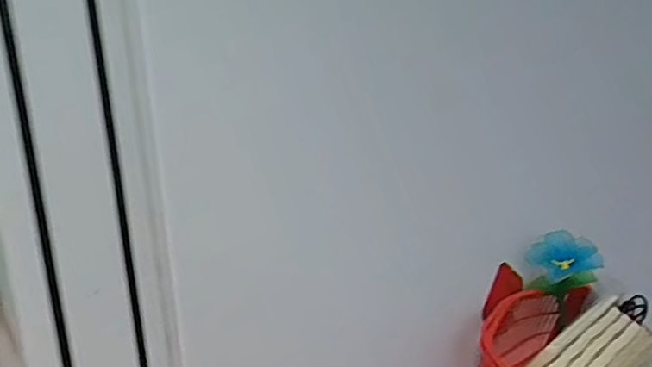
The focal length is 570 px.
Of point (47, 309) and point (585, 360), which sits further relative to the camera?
point (585, 360)

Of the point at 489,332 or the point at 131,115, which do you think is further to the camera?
the point at 489,332

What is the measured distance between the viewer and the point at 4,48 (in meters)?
0.226

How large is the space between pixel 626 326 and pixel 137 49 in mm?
492

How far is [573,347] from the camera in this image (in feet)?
1.531

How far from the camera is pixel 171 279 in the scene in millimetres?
298

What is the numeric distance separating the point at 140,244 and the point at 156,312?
3.7cm

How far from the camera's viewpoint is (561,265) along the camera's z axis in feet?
1.743

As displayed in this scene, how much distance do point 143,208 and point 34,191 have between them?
51 millimetres

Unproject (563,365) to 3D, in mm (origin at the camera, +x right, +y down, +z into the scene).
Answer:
(186, 143, 449)

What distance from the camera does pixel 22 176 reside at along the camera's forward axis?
238 mm

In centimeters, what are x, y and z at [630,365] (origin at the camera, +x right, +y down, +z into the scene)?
(24.4, 14.7, 46.1)

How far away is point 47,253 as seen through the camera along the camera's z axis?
0.248 meters

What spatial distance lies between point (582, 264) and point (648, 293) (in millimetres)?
422

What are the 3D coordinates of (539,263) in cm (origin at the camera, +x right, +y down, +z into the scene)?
(20.3, 7.6, 54.5)

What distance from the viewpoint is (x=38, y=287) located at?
0.811 ft

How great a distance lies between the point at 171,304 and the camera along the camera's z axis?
0.299 m

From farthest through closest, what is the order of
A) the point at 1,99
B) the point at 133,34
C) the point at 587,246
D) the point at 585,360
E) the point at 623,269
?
the point at 623,269 → the point at 587,246 → the point at 585,360 → the point at 133,34 → the point at 1,99

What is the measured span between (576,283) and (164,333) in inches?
16.20

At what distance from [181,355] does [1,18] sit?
0.610 feet

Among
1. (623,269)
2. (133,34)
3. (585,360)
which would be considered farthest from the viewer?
(623,269)

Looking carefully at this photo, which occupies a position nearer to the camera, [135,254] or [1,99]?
[1,99]

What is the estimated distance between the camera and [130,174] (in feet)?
0.886
